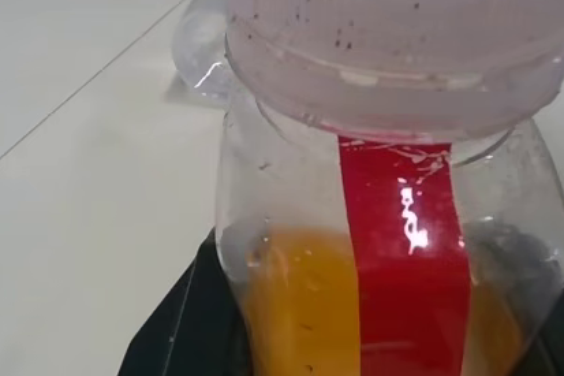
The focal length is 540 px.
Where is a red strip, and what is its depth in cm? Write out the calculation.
Position in the image: (406, 367)
Opposite edges: (360, 322), (465, 319)
Size in pixels = sqrt((465 - 360)^2 + (322 - 319)^2) = 105 px
True size ≈ 1.1 cm
Depth = focal length * true size / size in pixels = 540 * 1.1 / 105 = 5.7 cm
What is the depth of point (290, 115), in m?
0.060
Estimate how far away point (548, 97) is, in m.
0.062
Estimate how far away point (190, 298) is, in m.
0.068
